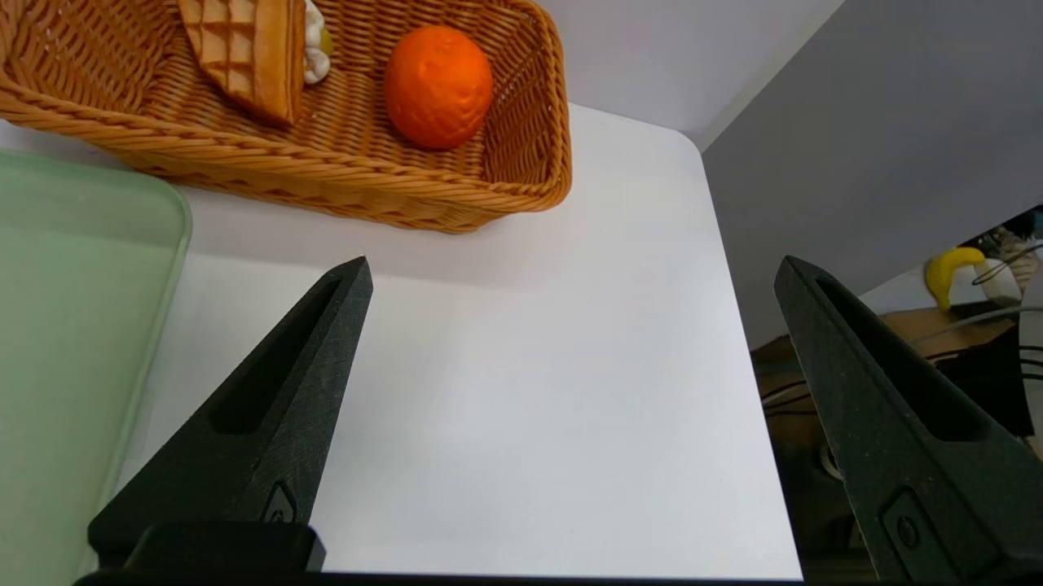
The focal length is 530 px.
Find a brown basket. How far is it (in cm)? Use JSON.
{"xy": [103, 82], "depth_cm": 30.3}
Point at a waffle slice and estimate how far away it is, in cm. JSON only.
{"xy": [244, 31], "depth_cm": 31.9}
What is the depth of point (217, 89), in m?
0.351
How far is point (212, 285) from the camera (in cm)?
30.7
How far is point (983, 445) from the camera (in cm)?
7.1
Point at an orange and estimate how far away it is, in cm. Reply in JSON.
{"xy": [440, 74], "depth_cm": 33.6}
